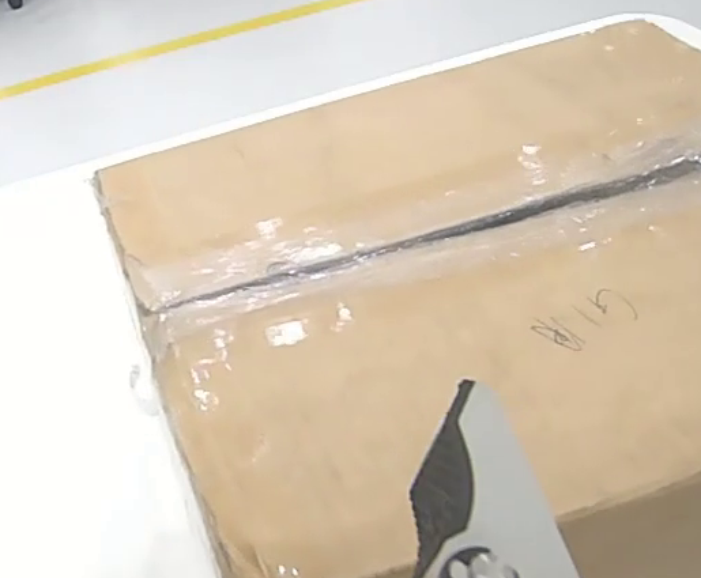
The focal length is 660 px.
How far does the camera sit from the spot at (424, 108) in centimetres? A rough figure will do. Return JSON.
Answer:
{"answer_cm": 36}
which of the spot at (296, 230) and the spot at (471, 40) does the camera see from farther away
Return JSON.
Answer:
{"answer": "spot at (471, 40)"}
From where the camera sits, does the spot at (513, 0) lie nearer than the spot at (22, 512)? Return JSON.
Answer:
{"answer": false}
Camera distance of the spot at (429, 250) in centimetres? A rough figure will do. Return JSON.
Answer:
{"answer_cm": 28}
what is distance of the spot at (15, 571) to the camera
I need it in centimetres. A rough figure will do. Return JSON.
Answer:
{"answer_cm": 31}
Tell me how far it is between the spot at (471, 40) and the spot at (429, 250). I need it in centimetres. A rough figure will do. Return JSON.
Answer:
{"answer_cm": 220}
